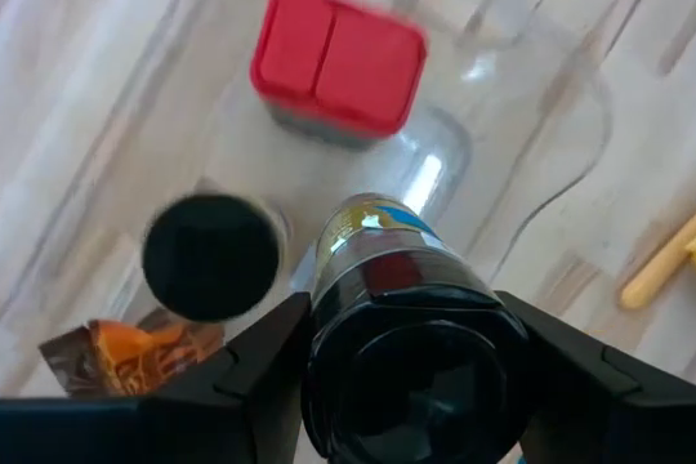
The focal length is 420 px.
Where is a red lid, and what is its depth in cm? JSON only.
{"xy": [340, 56], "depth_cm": 16.4}
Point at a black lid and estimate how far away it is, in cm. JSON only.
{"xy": [212, 244], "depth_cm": 13.8}
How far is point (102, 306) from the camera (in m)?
0.246
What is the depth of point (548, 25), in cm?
25.8
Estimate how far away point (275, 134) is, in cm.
24.6
